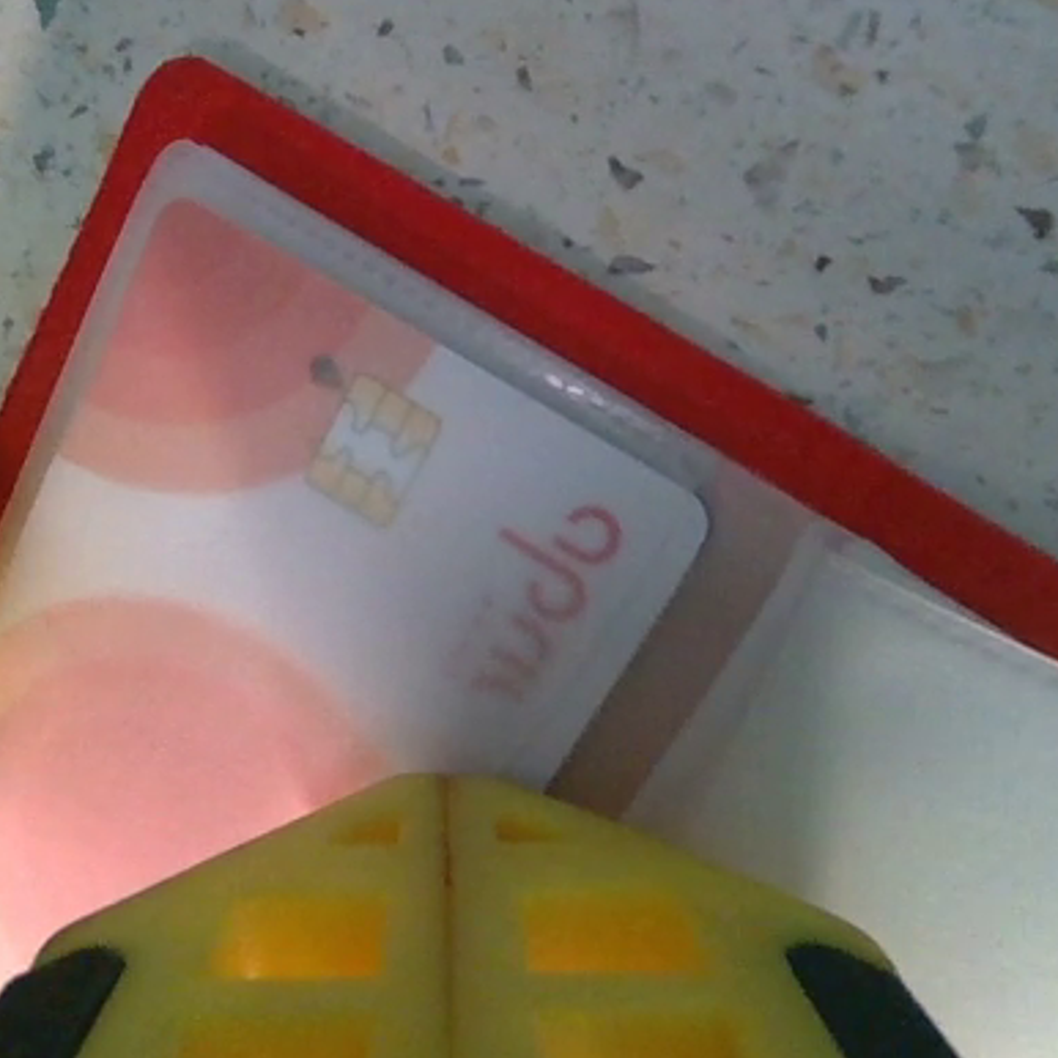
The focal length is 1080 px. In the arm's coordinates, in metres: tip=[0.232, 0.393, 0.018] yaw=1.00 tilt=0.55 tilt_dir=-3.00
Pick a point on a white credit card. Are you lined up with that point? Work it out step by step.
White credit card: pixel (349, 560)
Spot straight below the gripper: (461, 819)
Error right in the image ≈ -0.010 m
Error up in the image ≈ 0.022 m
Image right, in the arm's axes = (cos(yaw), sin(yaw)) = (cos(1.00), sin(1.00)) = (0.540, 0.841)
Image up, in the arm's axes = (-sin(yaw), cos(yaw)) = (-0.841, 0.540)
Move = error right × image right + error up × image up = -0.010 × (0.540, 0.841) + 0.022 × (-0.841, 0.540) = (-0.024, 0.003) m
Target = tip + move = (0.232, 0.393) + (-0.024, 0.003) = (0.208, 0.396) m
Length of the move = √((-0.024)² + 0.003²) = 0.024 m
Lined up (within 0.02 m)? 0.024 ≥ 0.02, so no
